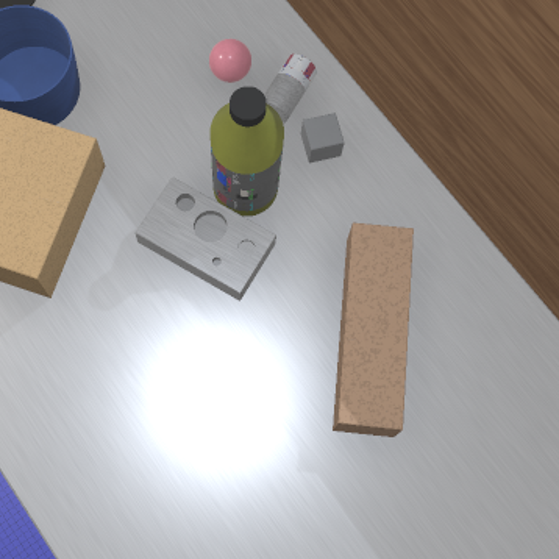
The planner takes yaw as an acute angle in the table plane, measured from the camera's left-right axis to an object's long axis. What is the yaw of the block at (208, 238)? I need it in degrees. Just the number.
30

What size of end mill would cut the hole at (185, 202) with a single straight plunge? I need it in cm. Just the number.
1.8

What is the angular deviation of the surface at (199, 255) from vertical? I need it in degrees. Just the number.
90

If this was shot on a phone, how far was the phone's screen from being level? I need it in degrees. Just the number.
17

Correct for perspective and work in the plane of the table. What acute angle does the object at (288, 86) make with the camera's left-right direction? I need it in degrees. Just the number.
60

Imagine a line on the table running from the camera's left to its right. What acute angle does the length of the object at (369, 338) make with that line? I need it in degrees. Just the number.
85

